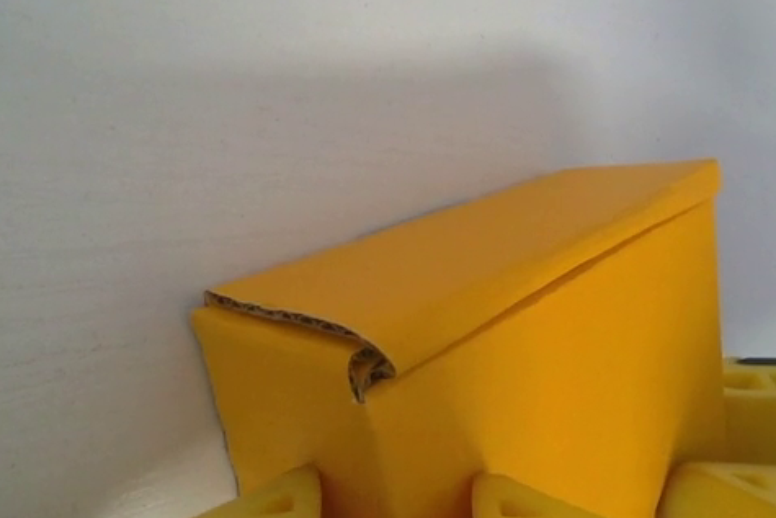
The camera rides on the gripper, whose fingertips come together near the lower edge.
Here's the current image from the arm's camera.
The lateral correction needed for the paper box seen at (520, 332) is to the right.
Along where the gripper points, the separation between its tips and the paper box seen at (520, 332) is 12 mm.
The gripper, to aim squarely at the paper box seen at (520, 332), must move in the image up.
